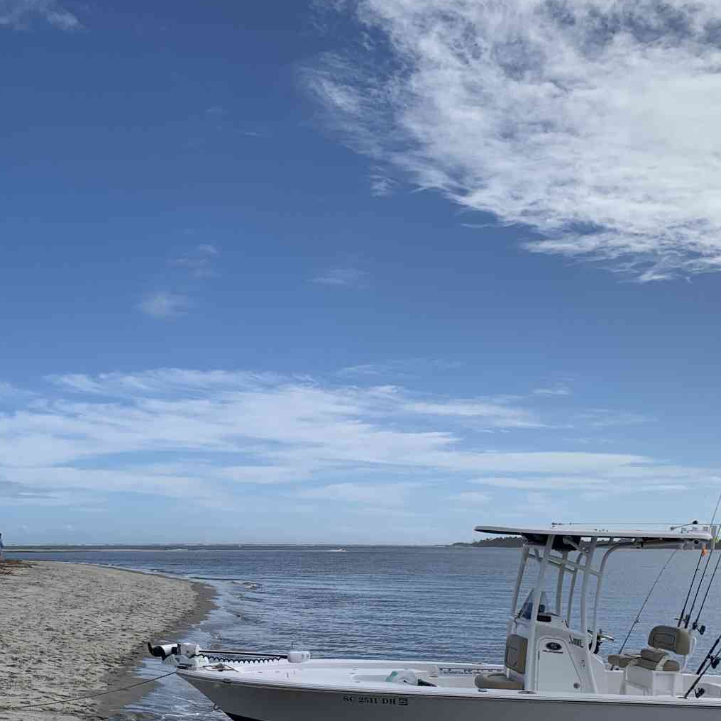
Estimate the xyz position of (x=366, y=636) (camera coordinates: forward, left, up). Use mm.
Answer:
(26137, -172, -8657)

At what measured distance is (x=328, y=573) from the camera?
77.4m

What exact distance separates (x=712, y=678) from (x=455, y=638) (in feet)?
43.8

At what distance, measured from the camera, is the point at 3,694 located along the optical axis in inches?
445

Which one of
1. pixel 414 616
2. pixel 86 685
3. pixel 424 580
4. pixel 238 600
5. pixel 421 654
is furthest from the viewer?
pixel 424 580

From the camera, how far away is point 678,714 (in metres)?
11.0

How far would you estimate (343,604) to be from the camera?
128 feet

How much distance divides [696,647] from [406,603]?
1478cm

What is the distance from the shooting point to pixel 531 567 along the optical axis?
12.4m

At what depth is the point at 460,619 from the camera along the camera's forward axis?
1276 inches

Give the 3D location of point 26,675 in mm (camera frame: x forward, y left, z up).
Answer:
(12932, 5314, -5035)

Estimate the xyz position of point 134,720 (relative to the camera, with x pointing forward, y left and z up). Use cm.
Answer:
(1161, 321, -513)

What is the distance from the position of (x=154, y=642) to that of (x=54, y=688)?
7.20 meters

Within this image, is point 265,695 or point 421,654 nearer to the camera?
point 265,695

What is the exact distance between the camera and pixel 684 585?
69.6m

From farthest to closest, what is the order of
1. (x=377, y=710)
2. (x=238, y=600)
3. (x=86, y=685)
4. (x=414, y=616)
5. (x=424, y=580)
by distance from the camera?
(x=424, y=580), (x=238, y=600), (x=414, y=616), (x=86, y=685), (x=377, y=710)

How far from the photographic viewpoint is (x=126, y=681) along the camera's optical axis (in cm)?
1411

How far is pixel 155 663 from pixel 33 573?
2771cm

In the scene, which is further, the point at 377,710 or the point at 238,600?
the point at 238,600

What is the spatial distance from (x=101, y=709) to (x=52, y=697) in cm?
74

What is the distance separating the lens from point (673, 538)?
11.2 m

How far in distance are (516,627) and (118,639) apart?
1090 centimetres

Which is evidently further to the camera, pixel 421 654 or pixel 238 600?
pixel 238 600
